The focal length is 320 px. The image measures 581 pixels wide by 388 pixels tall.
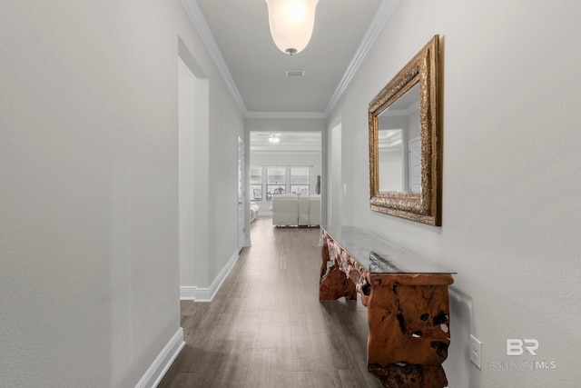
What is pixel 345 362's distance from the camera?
6.61ft

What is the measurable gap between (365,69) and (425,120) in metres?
1.63

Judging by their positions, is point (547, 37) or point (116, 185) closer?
point (547, 37)

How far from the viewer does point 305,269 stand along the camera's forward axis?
4.28 m

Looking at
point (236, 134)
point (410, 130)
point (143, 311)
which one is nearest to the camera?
point (143, 311)

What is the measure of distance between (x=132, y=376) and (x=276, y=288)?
2.03m

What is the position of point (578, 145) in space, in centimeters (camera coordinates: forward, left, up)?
(90, -82, 14)

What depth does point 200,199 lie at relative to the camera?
3.07 m

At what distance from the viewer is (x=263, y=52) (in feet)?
10.8

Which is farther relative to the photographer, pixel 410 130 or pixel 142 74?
pixel 410 130

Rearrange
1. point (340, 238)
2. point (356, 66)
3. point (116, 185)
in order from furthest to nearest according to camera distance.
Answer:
point (356, 66)
point (340, 238)
point (116, 185)

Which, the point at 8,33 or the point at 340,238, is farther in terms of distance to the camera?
the point at 340,238

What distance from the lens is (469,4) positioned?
1427 millimetres

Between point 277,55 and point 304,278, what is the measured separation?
2565mm

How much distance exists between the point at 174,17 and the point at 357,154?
2268mm

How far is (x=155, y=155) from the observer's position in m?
1.81

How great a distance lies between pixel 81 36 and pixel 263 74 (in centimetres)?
298

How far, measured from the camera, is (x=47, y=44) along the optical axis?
3.25 ft

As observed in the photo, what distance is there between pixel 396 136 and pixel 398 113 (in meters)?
0.17

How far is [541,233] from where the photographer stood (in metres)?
1.04

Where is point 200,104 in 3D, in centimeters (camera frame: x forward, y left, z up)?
(304, 87, 86)

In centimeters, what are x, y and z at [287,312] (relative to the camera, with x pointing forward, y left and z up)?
(282, 3, -105)

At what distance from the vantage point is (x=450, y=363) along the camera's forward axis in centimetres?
161
